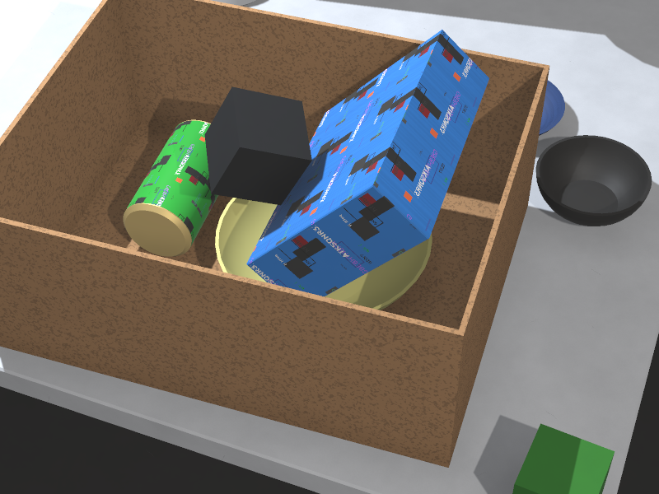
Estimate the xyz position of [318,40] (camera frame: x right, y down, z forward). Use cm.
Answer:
(-1.0, -18.3, 106.6)

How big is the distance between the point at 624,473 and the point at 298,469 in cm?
118.2

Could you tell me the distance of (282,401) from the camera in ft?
3.132

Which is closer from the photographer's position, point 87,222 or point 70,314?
point 70,314

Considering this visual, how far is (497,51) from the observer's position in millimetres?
1290

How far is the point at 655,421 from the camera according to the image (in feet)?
6.768

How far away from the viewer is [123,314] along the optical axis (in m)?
0.936

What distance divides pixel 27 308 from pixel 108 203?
19.3 centimetres

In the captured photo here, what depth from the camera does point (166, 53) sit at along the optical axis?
113.7cm

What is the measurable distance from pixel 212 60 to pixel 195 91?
0.160 ft

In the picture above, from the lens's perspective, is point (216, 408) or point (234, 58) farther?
point (234, 58)

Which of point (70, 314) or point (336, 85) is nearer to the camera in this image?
point (70, 314)

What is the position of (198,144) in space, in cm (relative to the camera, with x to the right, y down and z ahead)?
(-12.0, -9.4, 110.1)

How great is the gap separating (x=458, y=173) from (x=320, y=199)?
244 mm

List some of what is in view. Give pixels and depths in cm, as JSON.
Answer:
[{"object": "box", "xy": [375, 172], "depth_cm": 87.0}, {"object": "can", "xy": [173, 194], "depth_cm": 106.0}]

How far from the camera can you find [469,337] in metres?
0.864

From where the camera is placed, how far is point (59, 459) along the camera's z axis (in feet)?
6.658

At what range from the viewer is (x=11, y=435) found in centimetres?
206.2
